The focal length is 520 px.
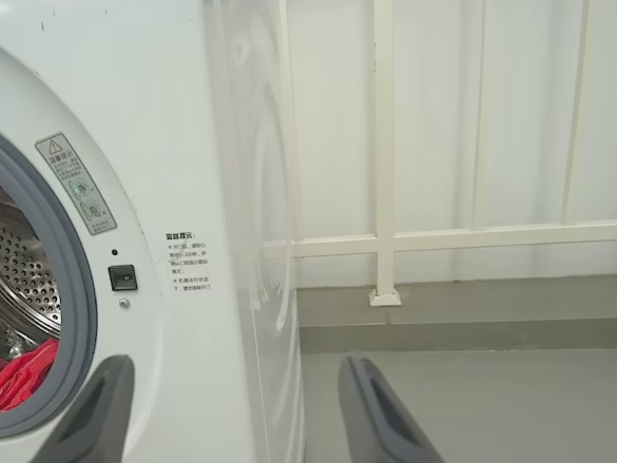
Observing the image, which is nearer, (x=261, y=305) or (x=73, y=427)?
(x=73, y=427)

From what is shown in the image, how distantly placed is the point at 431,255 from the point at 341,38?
0.588 m

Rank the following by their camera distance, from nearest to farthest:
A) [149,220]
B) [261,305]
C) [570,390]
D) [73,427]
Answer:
[73,427], [149,220], [261,305], [570,390]

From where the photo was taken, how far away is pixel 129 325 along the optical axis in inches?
16.57

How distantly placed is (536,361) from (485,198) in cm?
40.8

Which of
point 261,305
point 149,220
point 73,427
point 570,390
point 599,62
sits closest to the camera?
point 73,427

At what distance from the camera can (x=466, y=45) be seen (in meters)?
1.310

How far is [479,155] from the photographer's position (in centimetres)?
132.3

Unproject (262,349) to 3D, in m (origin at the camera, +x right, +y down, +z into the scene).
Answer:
(-0.044, 0.108, 0.471)

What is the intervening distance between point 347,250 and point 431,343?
0.311 metres

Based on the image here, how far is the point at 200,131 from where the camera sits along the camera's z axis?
36.5 cm

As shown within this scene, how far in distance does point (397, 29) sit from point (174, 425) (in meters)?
1.127

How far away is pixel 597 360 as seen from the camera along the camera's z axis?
1184mm

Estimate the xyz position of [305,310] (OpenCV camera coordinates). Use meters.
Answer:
(-0.012, 0.203, 1.358)

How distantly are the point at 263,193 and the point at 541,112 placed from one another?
3.291 ft

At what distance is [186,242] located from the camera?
1.256 ft

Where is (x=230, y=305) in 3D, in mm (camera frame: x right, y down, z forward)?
(-61, 55, 394)

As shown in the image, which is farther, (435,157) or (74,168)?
(435,157)

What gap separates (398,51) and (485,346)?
70.7 centimetres

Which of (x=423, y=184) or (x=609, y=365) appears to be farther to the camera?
(x=423, y=184)

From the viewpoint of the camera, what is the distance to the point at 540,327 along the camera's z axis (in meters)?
1.231

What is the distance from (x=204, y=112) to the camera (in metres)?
0.362

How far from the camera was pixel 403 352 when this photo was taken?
127.0 cm
